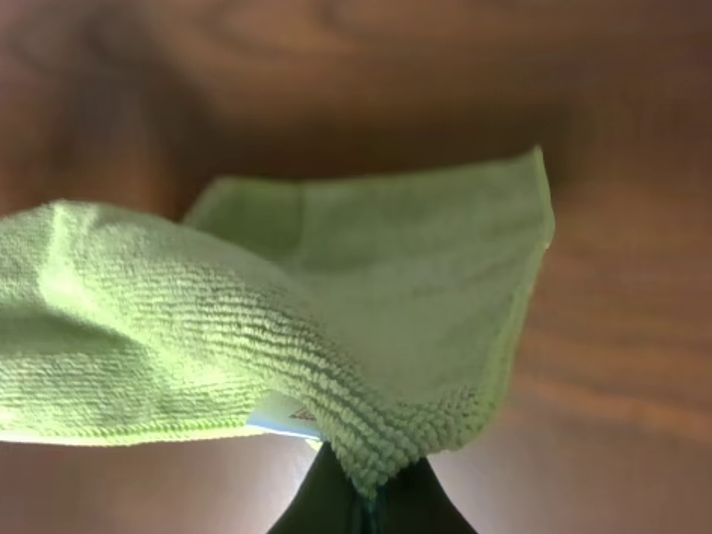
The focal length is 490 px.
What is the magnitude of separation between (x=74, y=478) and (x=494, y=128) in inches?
14.88

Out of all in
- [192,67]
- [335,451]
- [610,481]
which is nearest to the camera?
[335,451]

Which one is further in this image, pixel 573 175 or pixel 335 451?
pixel 573 175

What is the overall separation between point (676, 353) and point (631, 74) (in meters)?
0.149

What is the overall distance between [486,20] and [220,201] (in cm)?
19.9

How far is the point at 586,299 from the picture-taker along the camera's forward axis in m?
0.259

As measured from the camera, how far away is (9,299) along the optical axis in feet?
0.638

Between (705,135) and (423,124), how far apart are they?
147 millimetres

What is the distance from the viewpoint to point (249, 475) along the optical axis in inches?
12.36

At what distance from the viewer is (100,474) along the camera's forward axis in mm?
351

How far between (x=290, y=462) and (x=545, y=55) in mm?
285

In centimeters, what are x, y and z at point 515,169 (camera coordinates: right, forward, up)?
(8.9, 27.3, 5.5)

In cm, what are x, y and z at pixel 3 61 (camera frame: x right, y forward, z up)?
(-29.8, 41.3, 17.5)

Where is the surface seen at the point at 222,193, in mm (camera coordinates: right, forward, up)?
(-89, 328, 49)

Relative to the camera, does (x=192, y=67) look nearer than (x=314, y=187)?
No

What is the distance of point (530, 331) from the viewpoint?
266mm

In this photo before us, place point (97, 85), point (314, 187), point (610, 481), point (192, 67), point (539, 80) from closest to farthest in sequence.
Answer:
point (610, 481), point (539, 80), point (314, 187), point (192, 67), point (97, 85)

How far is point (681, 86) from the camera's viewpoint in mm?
251

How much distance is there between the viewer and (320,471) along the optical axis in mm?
67

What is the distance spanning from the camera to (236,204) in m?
0.323

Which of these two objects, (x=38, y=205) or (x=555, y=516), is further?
(x=38, y=205)

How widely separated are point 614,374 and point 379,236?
0.478 ft

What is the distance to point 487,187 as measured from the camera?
276mm
